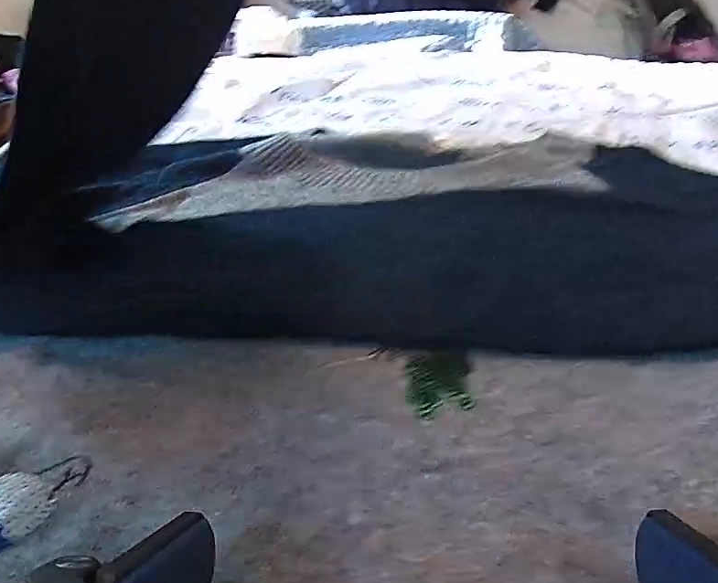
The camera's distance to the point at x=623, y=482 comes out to 0.16 meters.
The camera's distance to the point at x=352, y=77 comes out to 0.65 meters.
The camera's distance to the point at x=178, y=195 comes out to 0.39 meters.
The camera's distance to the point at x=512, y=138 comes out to 0.41 meters.
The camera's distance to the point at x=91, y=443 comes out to 0.20 meters.
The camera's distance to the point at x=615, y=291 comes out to 0.22 meters.
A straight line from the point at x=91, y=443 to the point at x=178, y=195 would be 0.22 meters long.
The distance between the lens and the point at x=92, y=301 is 0.26 meters.
